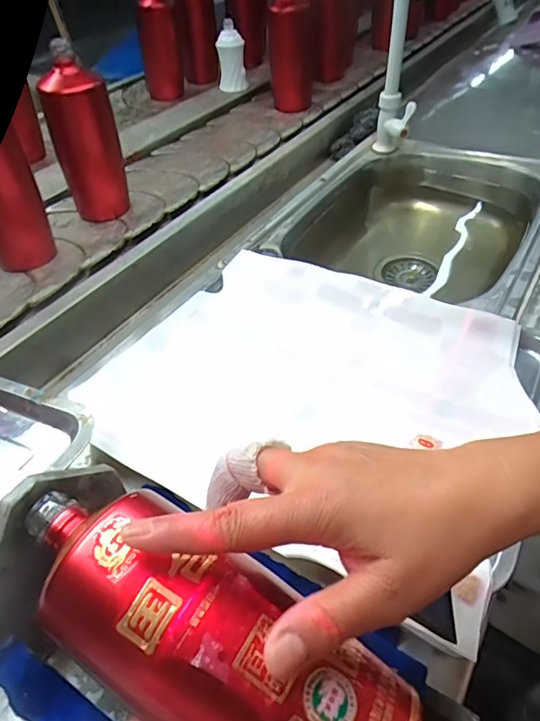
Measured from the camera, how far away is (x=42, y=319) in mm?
539

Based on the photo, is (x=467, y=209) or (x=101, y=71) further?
(x=101, y=71)

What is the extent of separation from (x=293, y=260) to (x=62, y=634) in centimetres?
45.2

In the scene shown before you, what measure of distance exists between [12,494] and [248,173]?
0.67 metres

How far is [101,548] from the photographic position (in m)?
0.23

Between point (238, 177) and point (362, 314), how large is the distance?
398 millimetres

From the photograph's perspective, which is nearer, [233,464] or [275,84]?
[233,464]

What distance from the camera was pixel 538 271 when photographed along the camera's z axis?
1.855 ft

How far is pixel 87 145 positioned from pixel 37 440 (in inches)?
16.99

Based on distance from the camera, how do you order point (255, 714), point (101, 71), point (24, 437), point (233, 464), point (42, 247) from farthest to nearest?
point (101, 71)
point (42, 247)
point (24, 437)
point (233, 464)
point (255, 714)

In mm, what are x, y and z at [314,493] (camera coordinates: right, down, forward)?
(20, 59, 224)

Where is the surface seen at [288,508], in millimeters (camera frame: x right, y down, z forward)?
(8, 64, 219)

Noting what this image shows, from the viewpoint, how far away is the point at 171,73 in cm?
112.6

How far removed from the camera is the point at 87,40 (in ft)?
4.03

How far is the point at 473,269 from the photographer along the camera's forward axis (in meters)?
0.72

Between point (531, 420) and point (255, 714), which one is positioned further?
point (531, 420)

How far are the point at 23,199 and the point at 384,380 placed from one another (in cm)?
47.2

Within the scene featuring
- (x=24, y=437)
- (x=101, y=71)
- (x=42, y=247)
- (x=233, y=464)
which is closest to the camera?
(x=233, y=464)

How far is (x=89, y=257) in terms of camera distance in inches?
24.68

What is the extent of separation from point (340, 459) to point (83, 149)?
0.60 metres

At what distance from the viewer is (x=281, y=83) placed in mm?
1005

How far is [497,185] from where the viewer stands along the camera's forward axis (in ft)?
2.74

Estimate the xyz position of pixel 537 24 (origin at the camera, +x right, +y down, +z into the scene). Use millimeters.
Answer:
(745, -935, 1399)
